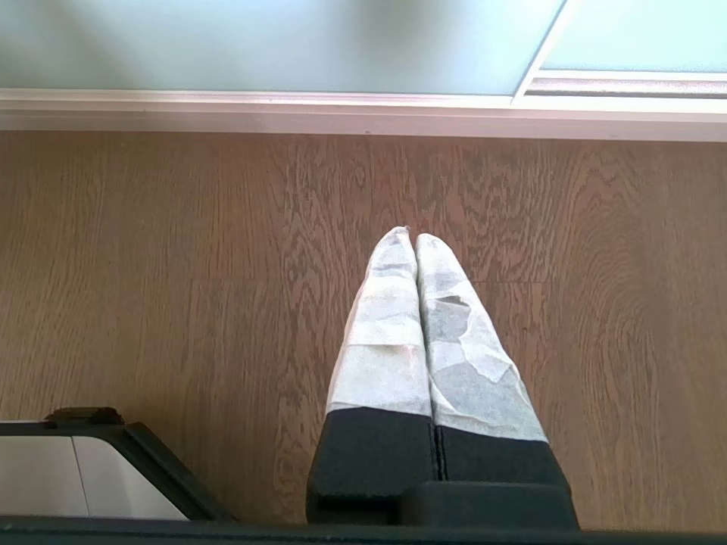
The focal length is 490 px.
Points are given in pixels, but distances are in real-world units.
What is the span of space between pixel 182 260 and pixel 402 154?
354mm

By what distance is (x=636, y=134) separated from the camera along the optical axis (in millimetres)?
717

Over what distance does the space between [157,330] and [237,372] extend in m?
0.126

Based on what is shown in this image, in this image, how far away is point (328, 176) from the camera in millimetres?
717

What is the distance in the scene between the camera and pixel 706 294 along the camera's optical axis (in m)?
0.687

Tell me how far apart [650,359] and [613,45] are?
16.28 inches

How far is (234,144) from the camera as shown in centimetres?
72.7

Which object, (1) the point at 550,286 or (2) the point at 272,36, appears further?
(1) the point at 550,286

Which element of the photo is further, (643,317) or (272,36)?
(643,317)

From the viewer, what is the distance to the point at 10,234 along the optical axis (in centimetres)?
69.8

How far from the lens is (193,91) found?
0.664 metres

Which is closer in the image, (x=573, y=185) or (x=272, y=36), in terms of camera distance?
(x=272, y=36)

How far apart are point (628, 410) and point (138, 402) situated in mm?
666

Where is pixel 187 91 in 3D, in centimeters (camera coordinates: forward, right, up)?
(66.4, -24.2, 24.9)

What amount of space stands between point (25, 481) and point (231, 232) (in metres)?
0.394

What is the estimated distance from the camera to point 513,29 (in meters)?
0.521

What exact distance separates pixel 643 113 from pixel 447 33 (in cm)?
33.8

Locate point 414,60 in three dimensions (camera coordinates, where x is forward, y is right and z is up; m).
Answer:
(0.581, 0.061, 0.254)

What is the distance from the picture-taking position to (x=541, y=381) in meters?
0.662

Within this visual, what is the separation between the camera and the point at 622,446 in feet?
2.130

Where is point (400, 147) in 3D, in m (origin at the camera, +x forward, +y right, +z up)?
(0.726, 0.055, 0.186)
